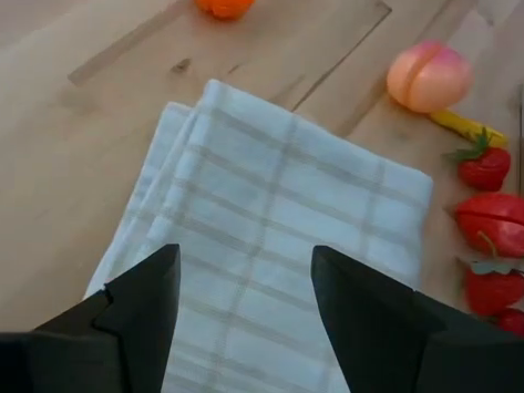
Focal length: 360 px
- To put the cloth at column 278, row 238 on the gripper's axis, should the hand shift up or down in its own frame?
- down
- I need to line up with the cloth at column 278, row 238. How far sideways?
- 27 mm to the right
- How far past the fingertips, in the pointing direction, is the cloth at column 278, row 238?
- ~93 mm
